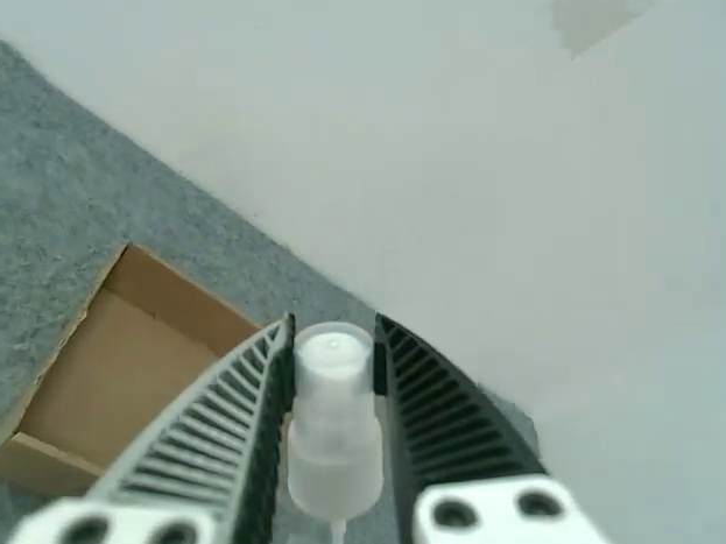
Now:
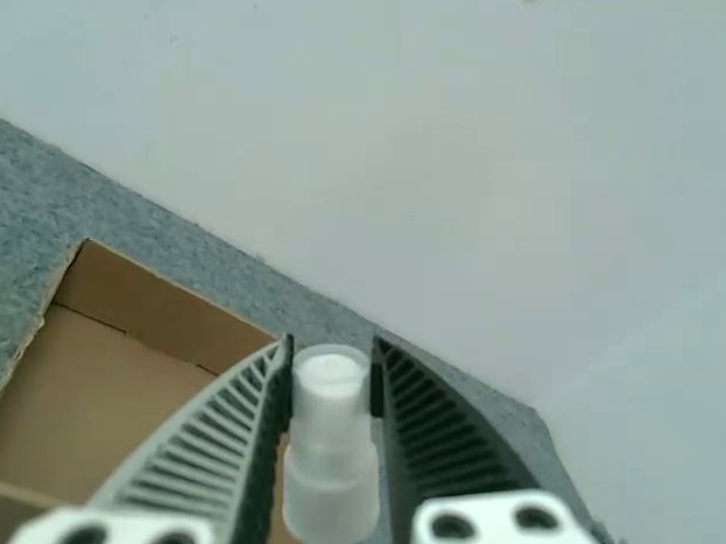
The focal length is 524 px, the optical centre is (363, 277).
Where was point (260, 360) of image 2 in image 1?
on the gripper
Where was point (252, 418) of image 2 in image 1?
on the gripper
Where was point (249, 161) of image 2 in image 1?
[288, 167]
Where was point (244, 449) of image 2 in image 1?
on the gripper
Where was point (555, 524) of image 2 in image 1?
on the gripper
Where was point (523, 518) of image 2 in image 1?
on the gripper
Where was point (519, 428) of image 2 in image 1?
hidden
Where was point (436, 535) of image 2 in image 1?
on the gripper
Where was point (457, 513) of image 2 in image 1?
on the gripper
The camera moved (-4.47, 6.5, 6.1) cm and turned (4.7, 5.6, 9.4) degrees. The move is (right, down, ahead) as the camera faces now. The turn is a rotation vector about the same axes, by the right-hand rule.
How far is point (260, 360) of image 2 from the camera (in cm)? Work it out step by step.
Same point in image 1: it moves with the camera, so can't triangulate
Estimated depth ≈ 12.2 cm
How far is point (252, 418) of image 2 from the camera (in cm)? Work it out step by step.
Same point in image 1: it moves with the camera, so can't triangulate
Estimated depth ≈ 10.3 cm
